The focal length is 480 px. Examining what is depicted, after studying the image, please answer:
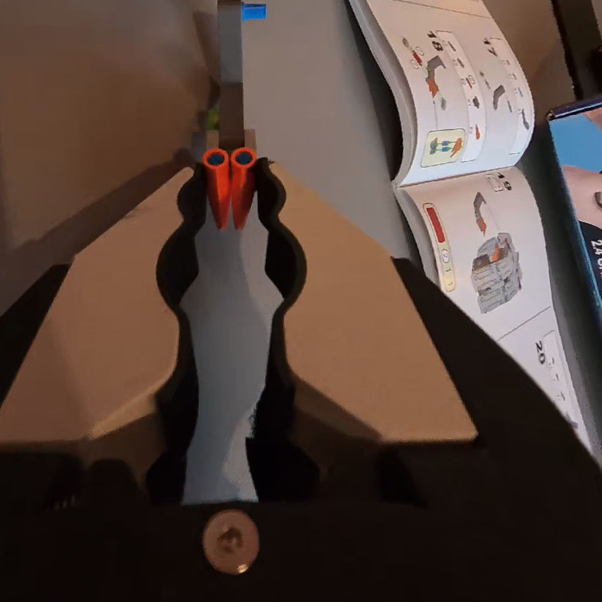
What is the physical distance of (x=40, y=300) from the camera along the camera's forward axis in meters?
0.082

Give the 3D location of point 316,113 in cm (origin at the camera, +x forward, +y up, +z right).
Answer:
(18.8, 7.8, 0.6)

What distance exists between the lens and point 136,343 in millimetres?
78

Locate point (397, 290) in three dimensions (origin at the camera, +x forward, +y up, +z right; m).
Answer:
(0.092, 0.003, 0.017)

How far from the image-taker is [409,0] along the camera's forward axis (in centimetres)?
22.2

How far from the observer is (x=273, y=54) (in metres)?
0.173

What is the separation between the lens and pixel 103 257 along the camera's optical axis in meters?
0.092

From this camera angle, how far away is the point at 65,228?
0.119 m

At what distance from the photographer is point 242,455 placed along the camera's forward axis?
15.7 centimetres

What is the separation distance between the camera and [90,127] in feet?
0.404

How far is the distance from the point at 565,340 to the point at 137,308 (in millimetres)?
308

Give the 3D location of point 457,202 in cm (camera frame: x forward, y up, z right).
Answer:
(23.8, 5.0, 7.4)

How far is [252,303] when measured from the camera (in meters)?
0.162
